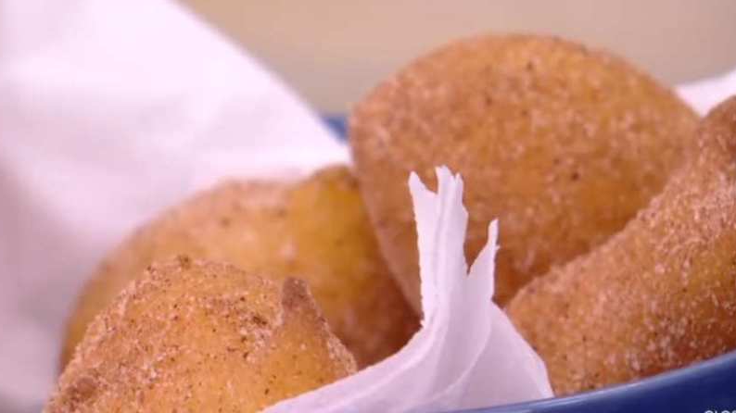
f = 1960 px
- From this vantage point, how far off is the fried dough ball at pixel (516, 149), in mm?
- Approx. 275 millimeters
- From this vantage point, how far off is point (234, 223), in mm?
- Approx. 298 millimeters
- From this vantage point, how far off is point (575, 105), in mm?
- Approx. 277 millimeters
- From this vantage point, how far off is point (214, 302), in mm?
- Approx. 226 millimeters
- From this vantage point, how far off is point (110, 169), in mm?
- Approx. 346 millimeters
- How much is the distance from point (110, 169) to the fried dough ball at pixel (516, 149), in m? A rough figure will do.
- Approx. 0.09 meters
